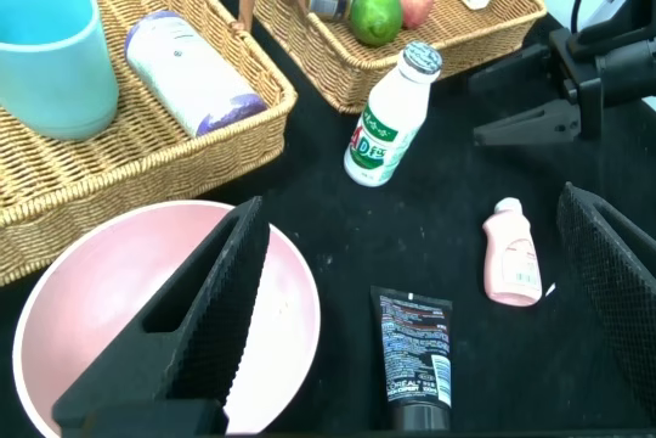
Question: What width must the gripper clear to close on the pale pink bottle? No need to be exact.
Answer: 5 centimetres

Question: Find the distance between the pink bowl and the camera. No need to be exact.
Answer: 27 centimetres

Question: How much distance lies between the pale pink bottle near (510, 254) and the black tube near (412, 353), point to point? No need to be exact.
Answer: 14 centimetres

